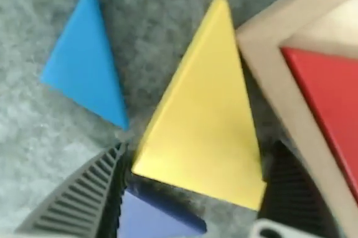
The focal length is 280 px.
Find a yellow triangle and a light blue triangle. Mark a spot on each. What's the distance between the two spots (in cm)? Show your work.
Yellow triangle: pixel (203, 120), depth ~ 10.0 cm
Light blue triangle: pixel (85, 64), depth ~ 9.5 cm
Gap in the image plane ~ 4.5 cm
Depth gap = 10.0 - 9.5 = 0.5 cm
Straight-line distance = sqrt(gap in the image plane**2 + depth gap**2) = sqrt(4.5**2 + 0.5**2) = 4.5 cm
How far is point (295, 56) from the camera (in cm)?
9.0
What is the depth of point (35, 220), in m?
0.08
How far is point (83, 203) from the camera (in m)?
0.09
